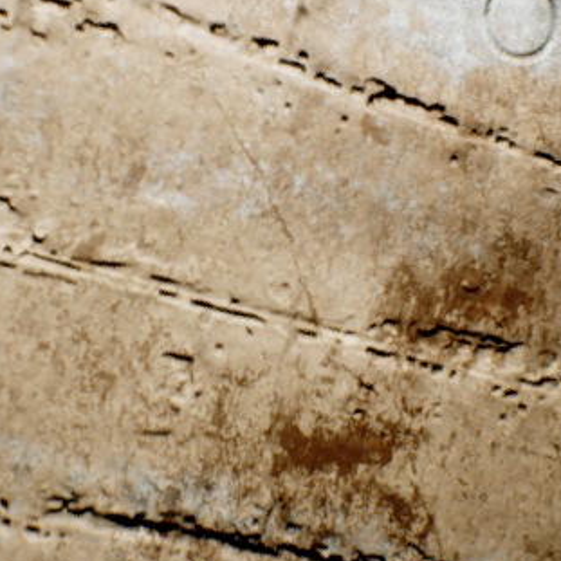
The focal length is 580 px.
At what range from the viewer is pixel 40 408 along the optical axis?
72cm

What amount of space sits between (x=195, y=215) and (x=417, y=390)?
1.31 ft

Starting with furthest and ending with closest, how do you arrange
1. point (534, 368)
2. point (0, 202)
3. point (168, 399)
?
point (534, 368)
point (168, 399)
point (0, 202)

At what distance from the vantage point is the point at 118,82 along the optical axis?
0.68 m

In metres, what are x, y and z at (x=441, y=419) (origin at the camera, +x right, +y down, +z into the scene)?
(0.22, 0.19, 0.88)

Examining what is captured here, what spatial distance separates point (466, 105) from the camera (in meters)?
0.80

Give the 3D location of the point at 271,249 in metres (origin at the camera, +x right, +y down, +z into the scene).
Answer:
(-0.01, -0.04, 0.77)

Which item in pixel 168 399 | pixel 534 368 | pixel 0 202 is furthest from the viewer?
pixel 534 368

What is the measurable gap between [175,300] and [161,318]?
3cm

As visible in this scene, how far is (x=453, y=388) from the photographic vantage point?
2.86 feet

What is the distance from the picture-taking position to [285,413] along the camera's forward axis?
81 centimetres

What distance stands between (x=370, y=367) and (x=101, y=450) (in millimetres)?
370

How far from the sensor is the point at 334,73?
2.45 ft

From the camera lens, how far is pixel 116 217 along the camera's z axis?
706mm

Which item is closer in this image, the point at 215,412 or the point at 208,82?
the point at 208,82

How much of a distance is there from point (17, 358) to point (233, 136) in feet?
1.26

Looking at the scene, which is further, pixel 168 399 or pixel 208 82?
pixel 168 399

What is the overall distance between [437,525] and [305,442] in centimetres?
24

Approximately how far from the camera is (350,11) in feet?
2.42

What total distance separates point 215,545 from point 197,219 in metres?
0.43

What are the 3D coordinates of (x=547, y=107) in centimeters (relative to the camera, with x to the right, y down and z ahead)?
(39, -26, 84)

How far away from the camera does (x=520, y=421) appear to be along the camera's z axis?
35.9 inches
